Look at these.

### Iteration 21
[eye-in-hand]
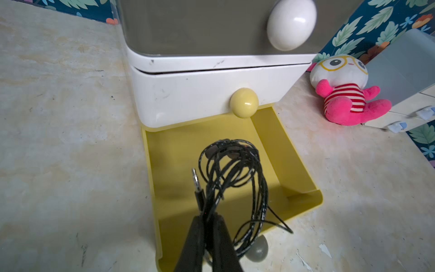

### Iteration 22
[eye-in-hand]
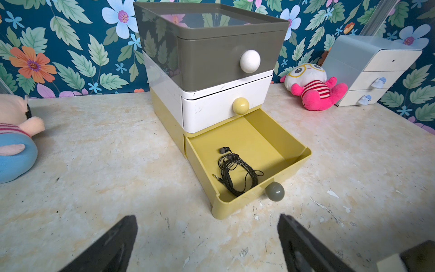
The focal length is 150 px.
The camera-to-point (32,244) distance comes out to twenty centimetres.
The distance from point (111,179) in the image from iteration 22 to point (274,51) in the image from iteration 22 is thirty-five centimetres.
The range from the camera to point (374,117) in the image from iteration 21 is thirty-three centimetres.
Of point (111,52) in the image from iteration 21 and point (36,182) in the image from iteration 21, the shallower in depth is point (36,182) in the image from iteration 21.
